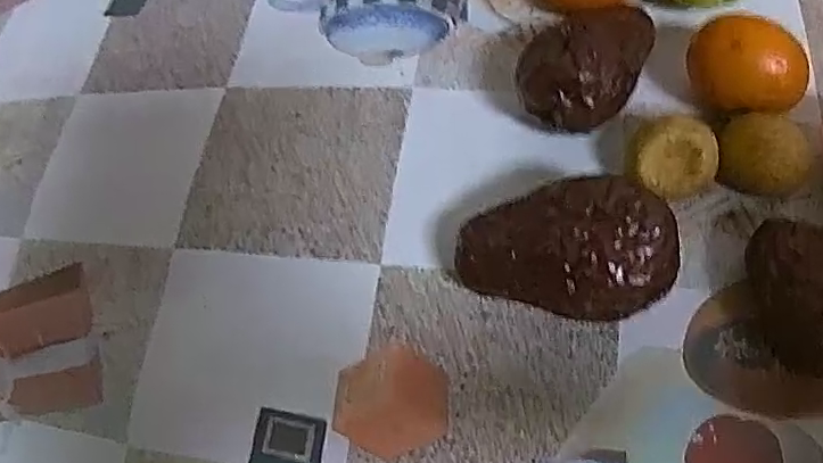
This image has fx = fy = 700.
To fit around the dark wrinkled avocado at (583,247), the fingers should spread thirty-three millimetres.
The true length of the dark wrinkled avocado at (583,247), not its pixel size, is fifty-six millimetres.
